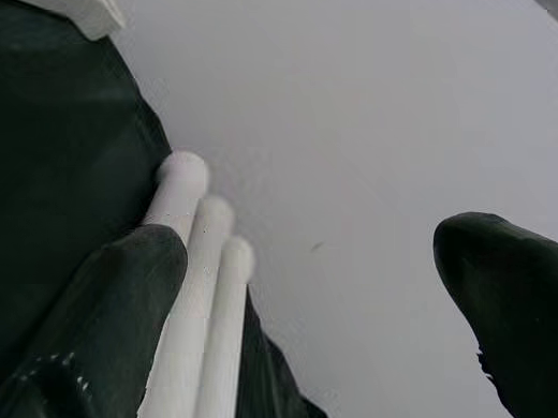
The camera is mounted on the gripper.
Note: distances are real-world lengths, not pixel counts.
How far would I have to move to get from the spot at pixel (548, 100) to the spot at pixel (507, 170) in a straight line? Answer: approximately 8.7 cm
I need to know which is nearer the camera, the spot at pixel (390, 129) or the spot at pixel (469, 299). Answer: the spot at pixel (469, 299)
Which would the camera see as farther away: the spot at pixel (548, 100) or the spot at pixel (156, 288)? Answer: the spot at pixel (548, 100)
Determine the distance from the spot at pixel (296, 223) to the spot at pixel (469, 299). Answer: approximately 42.6 cm
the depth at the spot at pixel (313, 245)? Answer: approximately 52.2 cm
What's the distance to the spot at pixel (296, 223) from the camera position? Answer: approximately 51.5 cm
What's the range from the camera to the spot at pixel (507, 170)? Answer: approximately 49.9 cm
